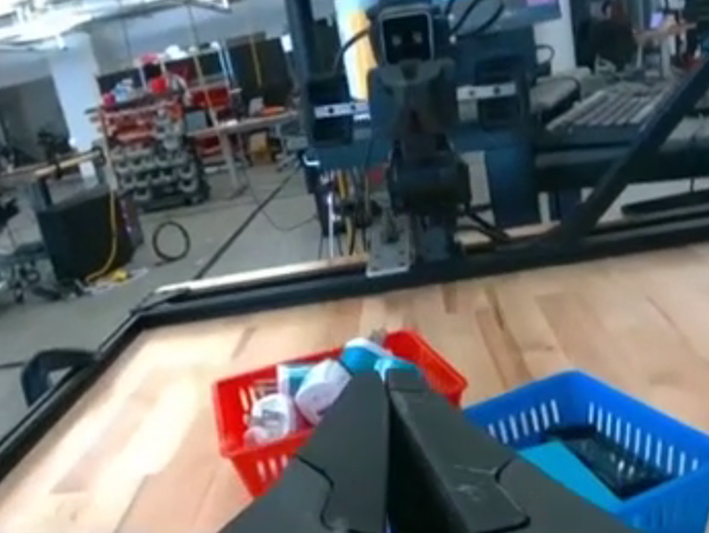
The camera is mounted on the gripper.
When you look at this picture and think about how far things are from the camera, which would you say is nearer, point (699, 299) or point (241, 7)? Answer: point (699, 299)
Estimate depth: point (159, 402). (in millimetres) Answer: 585
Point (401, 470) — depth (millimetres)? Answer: 86
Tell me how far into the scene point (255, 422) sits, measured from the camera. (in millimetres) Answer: 401
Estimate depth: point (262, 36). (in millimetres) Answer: 4796
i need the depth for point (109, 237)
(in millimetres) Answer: 4228
